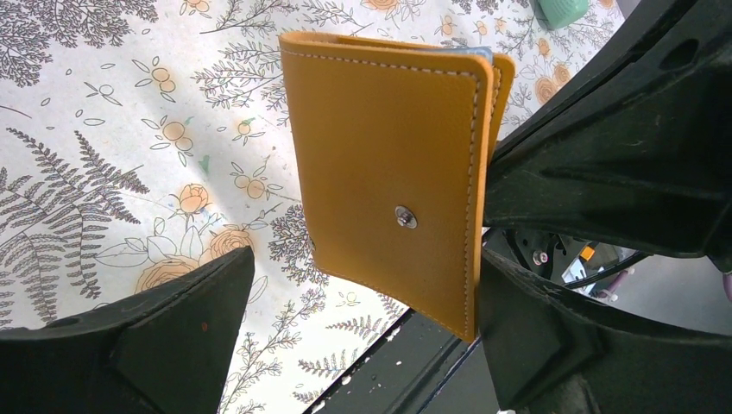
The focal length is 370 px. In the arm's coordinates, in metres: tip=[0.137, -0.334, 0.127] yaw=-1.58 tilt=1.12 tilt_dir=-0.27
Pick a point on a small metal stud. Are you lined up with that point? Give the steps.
Small metal stud: pixel (405, 216)
Going straight down, the gripper lands at: (362, 257)
Offset right in the image ≈ -0.004 m
Offset up in the image ≈ 0.011 m
Image right, in the arm's axes = (cos(yaw), sin(yaw)) = (cos(-1.58), sin(-1.58)) = (-0.009, -1.000)
Image up, in the arm's axes = (-sin(yaw), cos(yaw)) = (1.000, -0.009)
Move = offset right × image right + offset up × image up = -0.004 × (-0.009, -1.000) + 0.011 × (1.000, -0.009) = (0.011, 0.004) m
Goal = tip + move = (0.137, -0.334) + (0.011, 0.004) = (0.148, -0.330) m
Length of the move = √(0.011² + 0.004²) = 0.012 m
Lined up (within 0.02 m)? 0.012 < 0.02, so yes
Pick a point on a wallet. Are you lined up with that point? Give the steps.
Wallet: pixel (397, 105)
Going straight down, the gripper lands at: (362, 257)
Offset right in the image ≈ -0.020 m, after correcting for the viewing angle (in raw pixels, the point is right of the landing spot)
Offset up in the image ≈ 0.035 m
Image right, in the arm's axes = (cos(yaw), sin(yaw)) = (cos(-1.58), sin(-1.58)) = (-0.009, -1.000)
Image up, in the arm's axes = (-sin(yaw), cos(yaw)) = (1.000, -0.009)
Move = offset right × image right + offset up × image up = -0.020 × (-0.009, -1.000) + 0.035 × (1.000, -0.009) = (0.035, 0.020) m
Goal = tip + move = (0.137, -0.334) + (0.035, 0.020) = (0.172, -0.314) m
Length of the move = √(0.035² + 0.020²) = 0.040 m
Lined up (within 0.02 m)? 0.040 ≥ 0.02, so no
